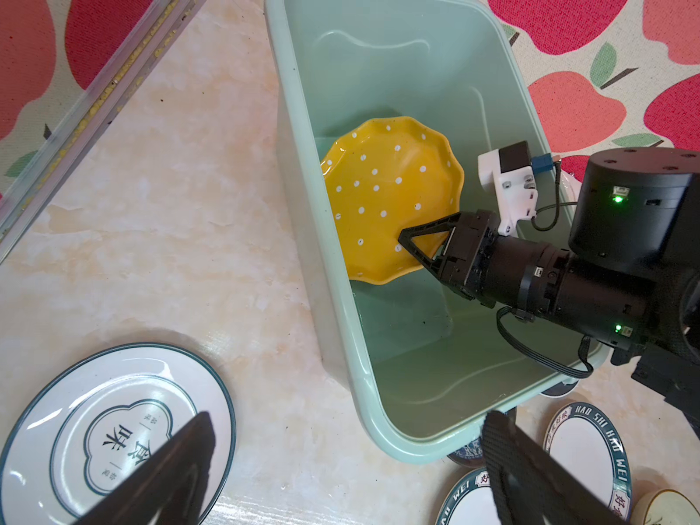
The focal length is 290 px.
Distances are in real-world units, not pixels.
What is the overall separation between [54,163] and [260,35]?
12.46 inches

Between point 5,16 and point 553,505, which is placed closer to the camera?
point 553,505

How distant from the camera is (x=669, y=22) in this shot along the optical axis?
0.39m

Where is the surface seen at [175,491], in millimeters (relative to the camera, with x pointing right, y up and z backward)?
(-44, -54, -75)

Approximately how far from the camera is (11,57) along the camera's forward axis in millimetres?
283

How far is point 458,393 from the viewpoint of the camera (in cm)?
24.3

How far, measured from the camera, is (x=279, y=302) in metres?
0.36

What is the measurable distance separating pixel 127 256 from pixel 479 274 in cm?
36.1

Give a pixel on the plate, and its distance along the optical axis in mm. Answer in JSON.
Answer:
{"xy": [381, 200], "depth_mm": 339}

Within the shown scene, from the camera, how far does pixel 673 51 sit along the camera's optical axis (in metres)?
0.42

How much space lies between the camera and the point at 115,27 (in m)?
0.39

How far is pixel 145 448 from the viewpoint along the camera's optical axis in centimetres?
28.7

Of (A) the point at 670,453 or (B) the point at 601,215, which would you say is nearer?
(B) the point at 601,215

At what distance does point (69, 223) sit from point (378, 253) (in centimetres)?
33.1

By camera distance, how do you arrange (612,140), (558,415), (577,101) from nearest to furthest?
(558,415) < (577,101) < (612,140)

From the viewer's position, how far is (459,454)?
38.2 cm

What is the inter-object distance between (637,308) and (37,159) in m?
0.60

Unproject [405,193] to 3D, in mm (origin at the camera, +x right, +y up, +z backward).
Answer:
(63, 74, -333)
